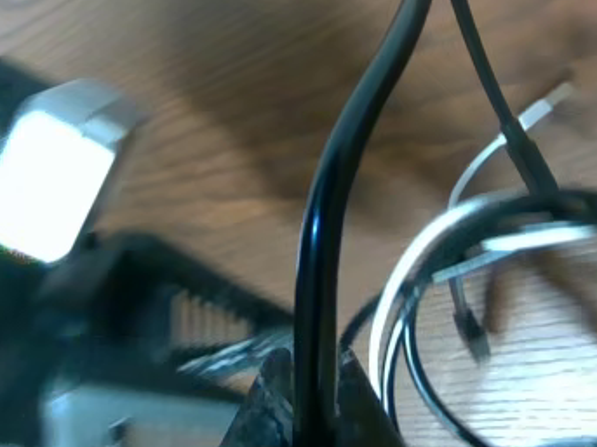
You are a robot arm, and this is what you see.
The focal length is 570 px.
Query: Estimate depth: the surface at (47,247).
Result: 15.1 centimetres
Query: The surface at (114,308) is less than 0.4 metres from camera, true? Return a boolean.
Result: True
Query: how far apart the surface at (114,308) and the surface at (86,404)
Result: 5.2 centimetres
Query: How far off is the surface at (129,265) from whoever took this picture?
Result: 20.7 centimetres
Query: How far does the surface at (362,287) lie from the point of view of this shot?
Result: 29.1 centimetres
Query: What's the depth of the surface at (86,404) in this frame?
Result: 14.1 centimetres
